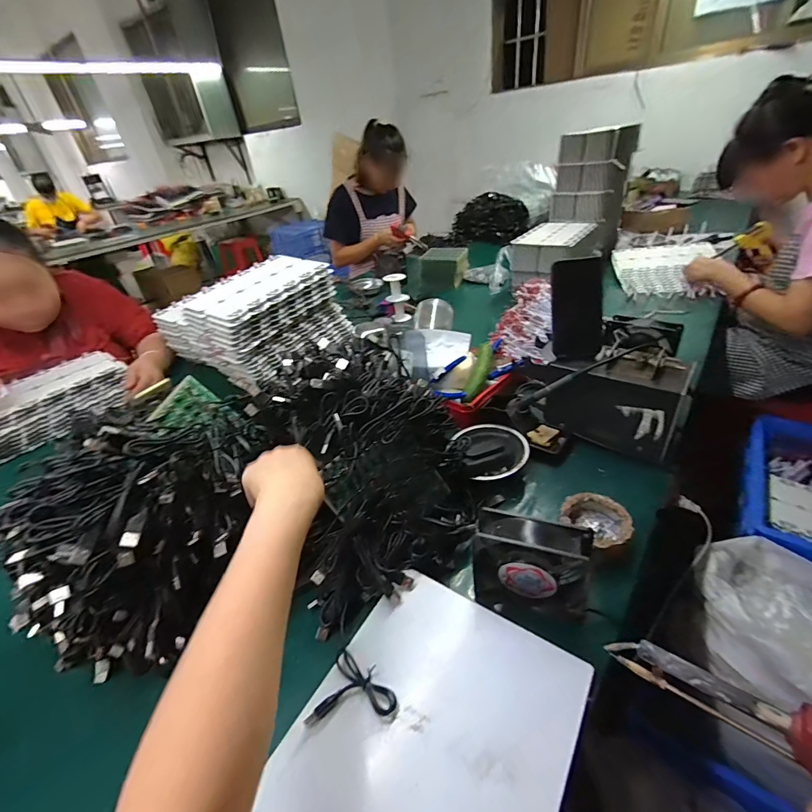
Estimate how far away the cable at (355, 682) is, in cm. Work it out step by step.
Opposite edges: (311, 711), (397, 711)
Physical size across the view ≈ 8.1 cm
Size in pixels = 397 - 311 = 86 px
Focal length ≈ 390 px
Depth = focal length * physical size / size in pixels = 390 * 8.1 / 86 = 36.7 cm
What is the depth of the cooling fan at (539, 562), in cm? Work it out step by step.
Opposite edges: (472, 562), (591, 562)
Physical size across the view ≈ 13.3 cm
Size in pixels = 591 - 472 = 119 px
Depth = focal length * physical size / size in pixels = 390 * 13.3 / 119 = 43.6 cm
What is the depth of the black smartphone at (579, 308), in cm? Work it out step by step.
Opposite edges: (576, 259), (576, 361)
Physical size across the view ≈ 16.1 cm
Size in pixels = 361 - 259 = 102 px
Depth = focal length * physical size / size in pixels = 390 * 16.1 / 102 = 61.6 cm
